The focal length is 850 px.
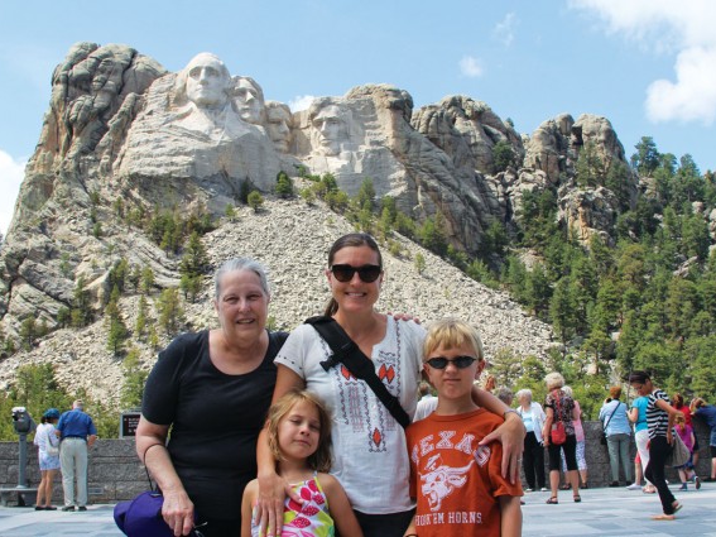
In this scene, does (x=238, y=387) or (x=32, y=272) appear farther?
(x=32, y=272)

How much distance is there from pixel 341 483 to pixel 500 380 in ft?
143

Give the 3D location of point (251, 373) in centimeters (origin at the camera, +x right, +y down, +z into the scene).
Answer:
(-47, 46, 372)

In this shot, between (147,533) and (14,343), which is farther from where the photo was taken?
(14,343)

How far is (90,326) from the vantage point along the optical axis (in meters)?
52.1

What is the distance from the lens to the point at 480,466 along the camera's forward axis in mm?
3505

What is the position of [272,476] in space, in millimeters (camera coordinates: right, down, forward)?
(-347, 842, 3418)

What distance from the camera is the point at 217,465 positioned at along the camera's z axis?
365 centimetres

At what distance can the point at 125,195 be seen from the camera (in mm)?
62163

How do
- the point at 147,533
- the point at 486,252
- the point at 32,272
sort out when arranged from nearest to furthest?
1. the point at 147,533
2. the point at 32,272
3. the point at 486,252

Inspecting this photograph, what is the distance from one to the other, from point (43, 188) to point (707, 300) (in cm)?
5086

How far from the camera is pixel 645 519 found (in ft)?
25.7

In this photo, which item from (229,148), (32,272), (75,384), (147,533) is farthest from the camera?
(229,148)

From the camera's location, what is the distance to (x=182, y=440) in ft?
12.2

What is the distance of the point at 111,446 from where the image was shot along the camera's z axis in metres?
13.9

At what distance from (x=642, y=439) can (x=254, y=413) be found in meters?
8.19

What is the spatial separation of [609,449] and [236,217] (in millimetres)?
51204

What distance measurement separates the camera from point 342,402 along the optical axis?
139 inches

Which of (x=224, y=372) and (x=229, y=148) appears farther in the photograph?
(x=229, y=148)

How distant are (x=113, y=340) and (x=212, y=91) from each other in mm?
25807

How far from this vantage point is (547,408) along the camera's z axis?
9951 mm

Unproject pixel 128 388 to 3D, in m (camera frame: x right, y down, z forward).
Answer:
(-11.64, 6.07, 42.73)

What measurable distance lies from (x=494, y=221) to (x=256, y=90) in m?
25.5
